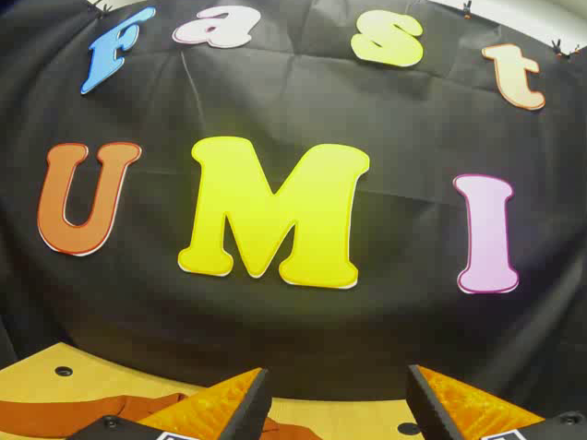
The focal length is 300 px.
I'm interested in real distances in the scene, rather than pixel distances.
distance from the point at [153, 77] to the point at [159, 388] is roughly 873 millimetres
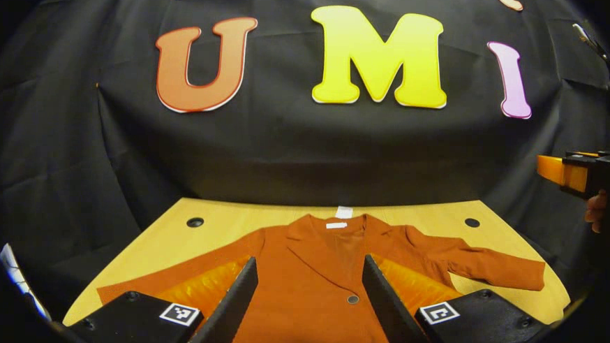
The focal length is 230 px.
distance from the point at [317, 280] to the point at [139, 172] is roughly 683 millimetres
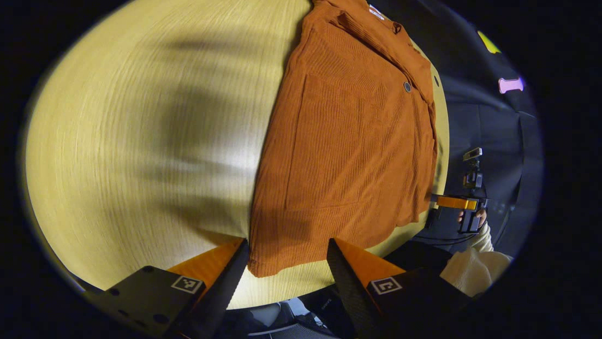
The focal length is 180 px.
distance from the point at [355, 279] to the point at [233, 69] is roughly 186 millimetres
